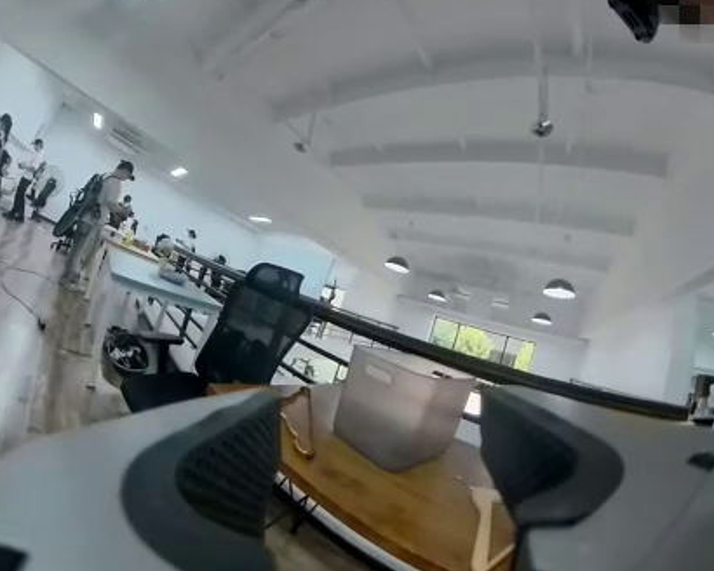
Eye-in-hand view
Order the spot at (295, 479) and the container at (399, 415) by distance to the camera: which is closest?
spot at (295, 479)

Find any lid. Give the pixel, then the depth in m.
No lid visible

